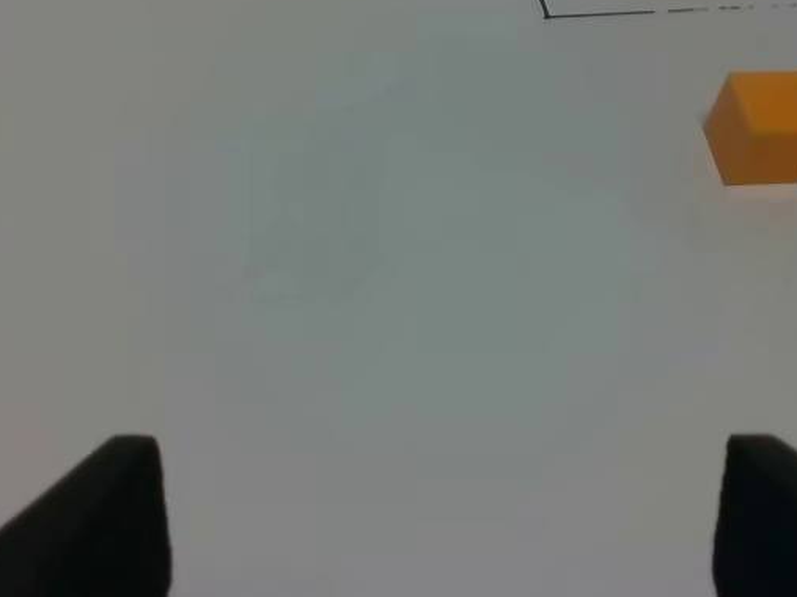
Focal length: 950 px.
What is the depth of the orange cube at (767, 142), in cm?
46.6
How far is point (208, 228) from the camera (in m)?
0.440
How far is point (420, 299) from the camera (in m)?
0.426
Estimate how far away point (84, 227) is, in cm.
43.5
